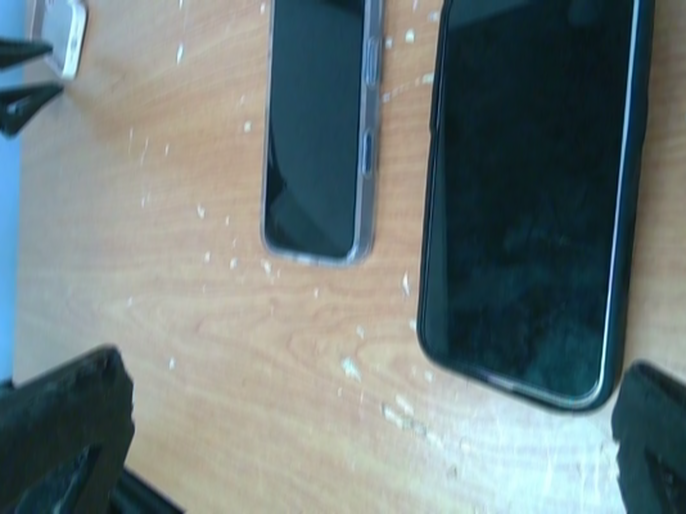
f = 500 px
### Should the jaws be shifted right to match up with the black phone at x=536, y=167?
Yes.

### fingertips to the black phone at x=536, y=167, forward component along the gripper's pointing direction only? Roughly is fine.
9 centimetres forward.

